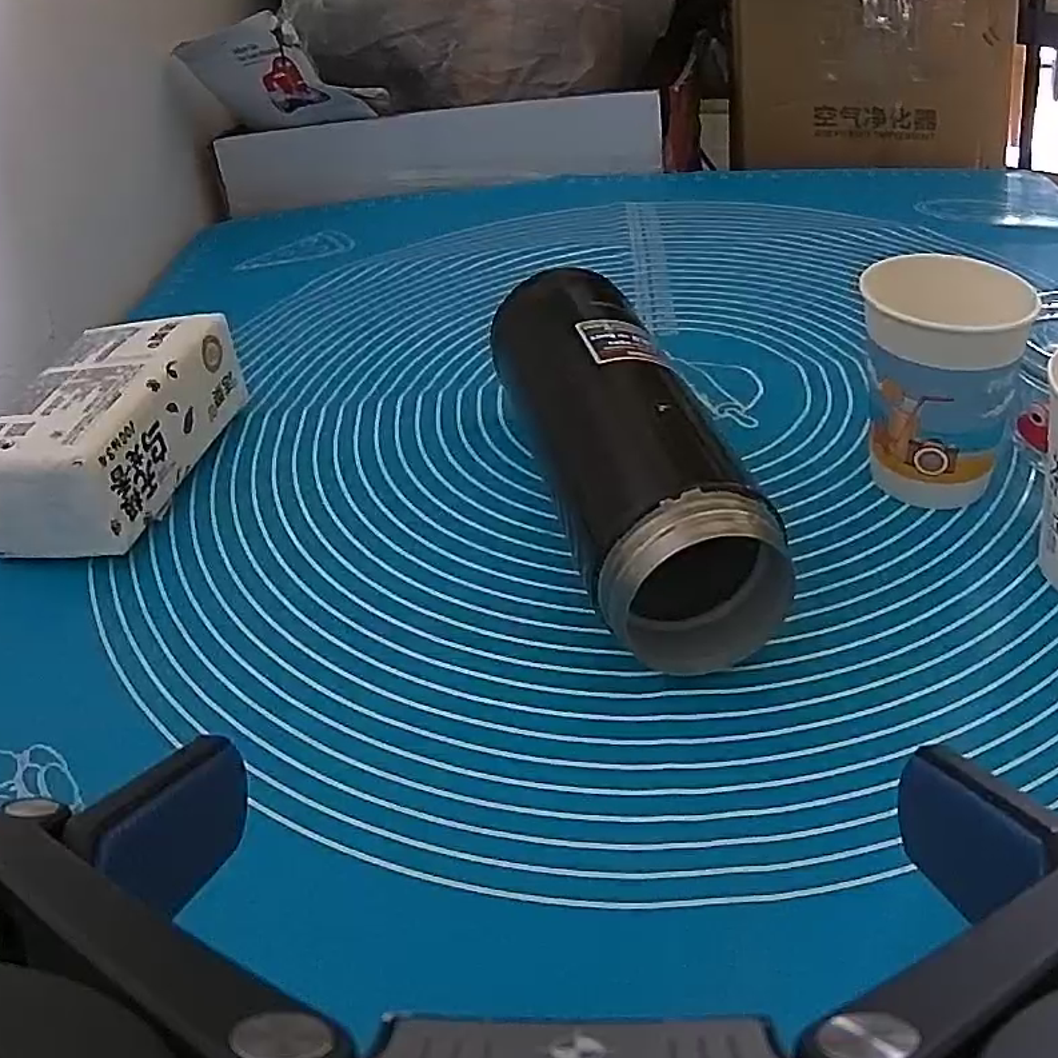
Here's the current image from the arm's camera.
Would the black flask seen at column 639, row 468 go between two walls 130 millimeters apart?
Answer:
Yes.
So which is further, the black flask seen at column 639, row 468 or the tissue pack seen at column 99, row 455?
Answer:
tissue pack
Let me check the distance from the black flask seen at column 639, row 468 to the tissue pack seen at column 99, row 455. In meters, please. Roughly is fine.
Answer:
0.21
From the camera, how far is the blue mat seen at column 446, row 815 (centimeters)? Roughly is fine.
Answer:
27
